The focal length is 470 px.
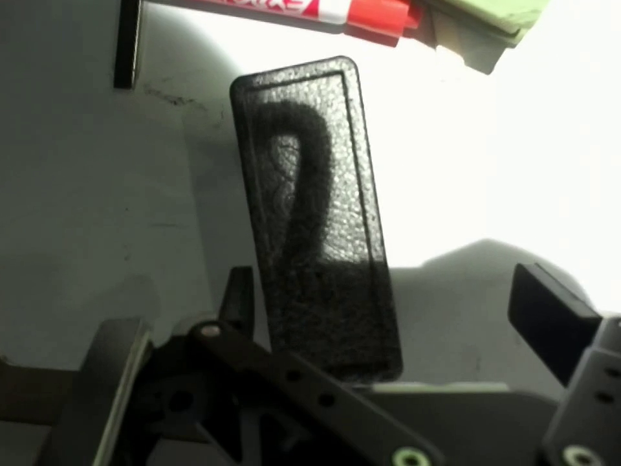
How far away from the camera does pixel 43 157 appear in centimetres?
22.9

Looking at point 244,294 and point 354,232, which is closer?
point 244,294

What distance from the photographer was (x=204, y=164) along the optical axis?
0.218m

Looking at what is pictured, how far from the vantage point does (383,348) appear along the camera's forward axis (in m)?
0.182

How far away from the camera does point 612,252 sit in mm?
200

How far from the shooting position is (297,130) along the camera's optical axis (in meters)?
0.176

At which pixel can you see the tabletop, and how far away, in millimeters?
(93, 207), 227 millimeters

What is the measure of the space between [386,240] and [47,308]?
6.61 inches

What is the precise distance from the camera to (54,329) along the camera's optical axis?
0.231 metres

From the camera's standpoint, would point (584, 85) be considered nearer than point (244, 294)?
No

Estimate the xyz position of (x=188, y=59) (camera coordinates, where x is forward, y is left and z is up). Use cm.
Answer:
(21.5, 5.5, 7.9)

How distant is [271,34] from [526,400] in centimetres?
17.6

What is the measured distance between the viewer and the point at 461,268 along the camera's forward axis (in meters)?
0.206

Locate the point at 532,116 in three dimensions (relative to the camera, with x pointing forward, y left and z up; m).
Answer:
(0.199, -0.092, 0.048)

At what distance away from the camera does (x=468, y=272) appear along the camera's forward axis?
206mm

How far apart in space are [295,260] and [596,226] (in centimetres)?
12.7

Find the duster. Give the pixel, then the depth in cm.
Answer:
[316, 213], 17.8 cm

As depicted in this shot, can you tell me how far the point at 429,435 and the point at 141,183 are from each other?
0.601ft

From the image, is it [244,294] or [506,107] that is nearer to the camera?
[244,294]
